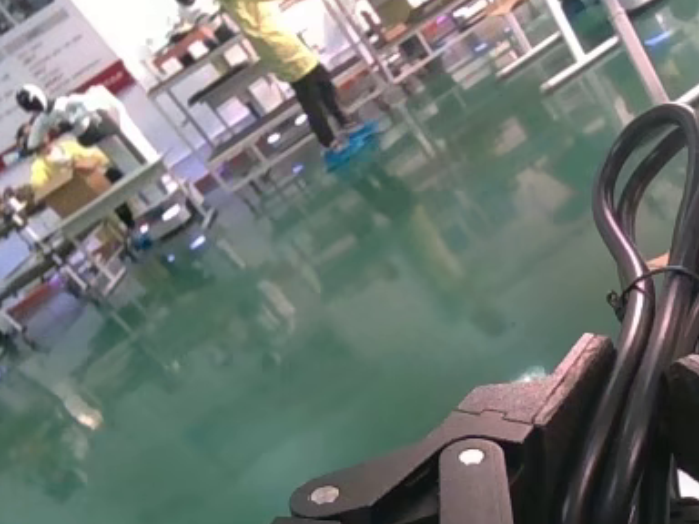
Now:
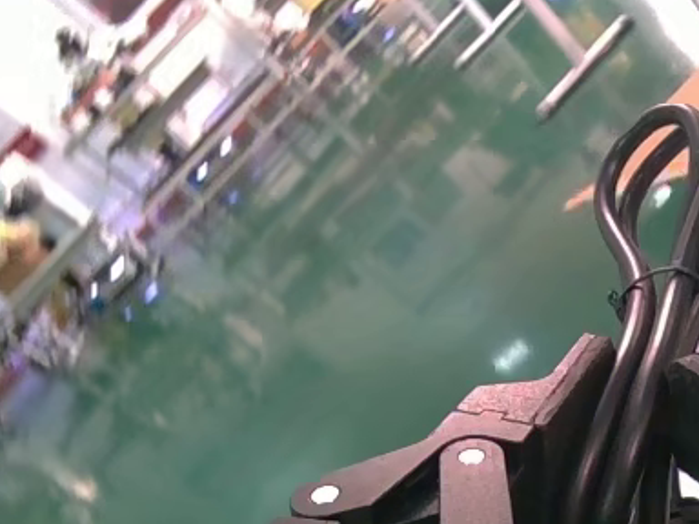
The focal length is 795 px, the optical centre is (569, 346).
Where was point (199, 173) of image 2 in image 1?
[270, 139]
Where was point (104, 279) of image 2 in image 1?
[156, 219]
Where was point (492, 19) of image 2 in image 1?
[585, 52]
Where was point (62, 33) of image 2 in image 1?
out of view
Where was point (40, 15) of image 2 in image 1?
out of view
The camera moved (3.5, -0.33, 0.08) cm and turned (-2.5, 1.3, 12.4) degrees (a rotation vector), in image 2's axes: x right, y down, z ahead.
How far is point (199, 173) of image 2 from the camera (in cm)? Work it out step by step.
Same point in image 1: (270, 139)
Lens distortion: small
Without the rotation = (270, 139) rotated by (2.5, -1.3, -12.4) degrees = (204, 172)
Parallax in x = 204 - 199 = 5 px, too small to triangulate
Depth by eye ~ 567.7 cm
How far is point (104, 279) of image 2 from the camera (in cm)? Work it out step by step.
Same point in image 1: (156, 219)
Lens distortion: small
Without the rotation = (156, 219) rotated by (2.5, -1.3, -12.4) degrees = (109, 277)
Parallax in x = 109 - 104 = 5 px, too small to triangulate
Depth by eye ~ 561.6 cm
